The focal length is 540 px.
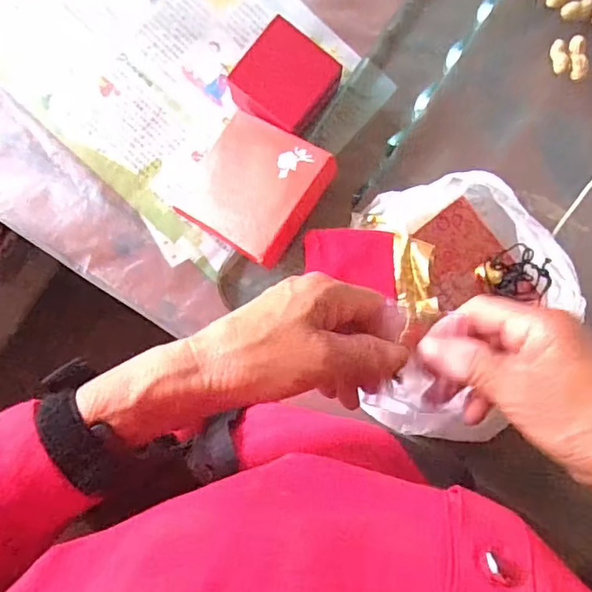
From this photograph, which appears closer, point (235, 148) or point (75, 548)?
point (75, 548)

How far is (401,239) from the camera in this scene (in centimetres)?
36.5

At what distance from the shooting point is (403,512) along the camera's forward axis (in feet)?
0.687

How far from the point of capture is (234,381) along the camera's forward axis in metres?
0.254

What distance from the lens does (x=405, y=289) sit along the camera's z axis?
0.360m

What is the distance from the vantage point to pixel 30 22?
0.431 meters

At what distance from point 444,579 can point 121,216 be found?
0.342m

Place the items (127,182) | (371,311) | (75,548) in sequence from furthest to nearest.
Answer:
(127,182) > (371,311) > (75,548)

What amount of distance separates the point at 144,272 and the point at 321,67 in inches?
7.95

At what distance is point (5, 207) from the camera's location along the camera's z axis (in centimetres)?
41.7

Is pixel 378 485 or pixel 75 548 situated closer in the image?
pixel 75 548

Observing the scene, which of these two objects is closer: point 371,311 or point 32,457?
point 32,457

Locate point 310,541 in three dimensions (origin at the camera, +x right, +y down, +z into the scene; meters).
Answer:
(0.005, 0.086, 0.188)

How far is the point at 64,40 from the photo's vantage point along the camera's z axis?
0.431 meters

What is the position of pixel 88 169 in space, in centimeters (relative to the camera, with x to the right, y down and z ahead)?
(-16.2, -9.8, 42.4)

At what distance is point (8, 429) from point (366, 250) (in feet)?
0.773

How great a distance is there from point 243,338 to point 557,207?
30.3cm

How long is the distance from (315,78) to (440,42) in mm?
116

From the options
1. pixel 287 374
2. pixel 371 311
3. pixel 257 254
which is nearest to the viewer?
pixel 287 374

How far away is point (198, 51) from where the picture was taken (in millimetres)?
432

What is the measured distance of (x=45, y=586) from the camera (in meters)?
0.171

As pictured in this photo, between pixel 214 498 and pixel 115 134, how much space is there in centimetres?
31.7

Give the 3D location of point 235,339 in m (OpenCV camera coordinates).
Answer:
(-0.029, 0.021, 0.259)
